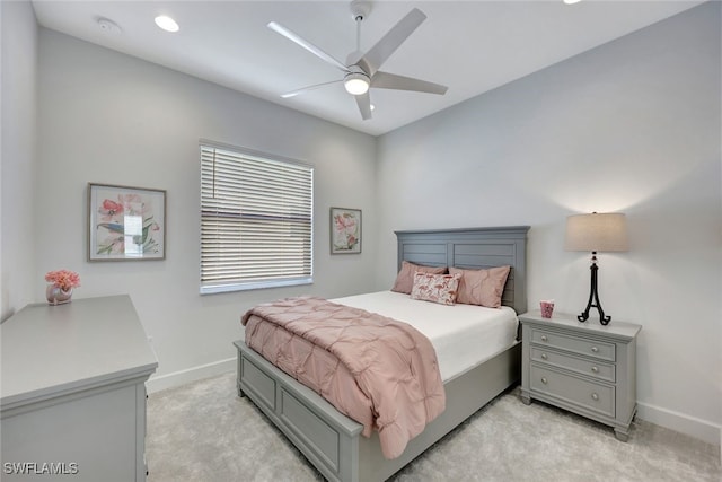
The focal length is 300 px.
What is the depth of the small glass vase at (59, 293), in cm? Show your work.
Edges: (45, 294), (72, 294)
Real size ≈ 16.9 cm
Size in pixels = 72 − 45 = 27 px
Depth = focal length × real size / size in pixels = 300 × 16.9 / 27 = 187.8 cm
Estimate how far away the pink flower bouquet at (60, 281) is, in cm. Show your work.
Edges: (44, 276), (80, 283)
Real size ≈ 23.5 cm
Size in pixels = √((80 − 44)² + (283 − 276)²) = 37 px
Depth = focal length × real size / size in pixels = 300 × 23.5 / 37 = 190.5 cm
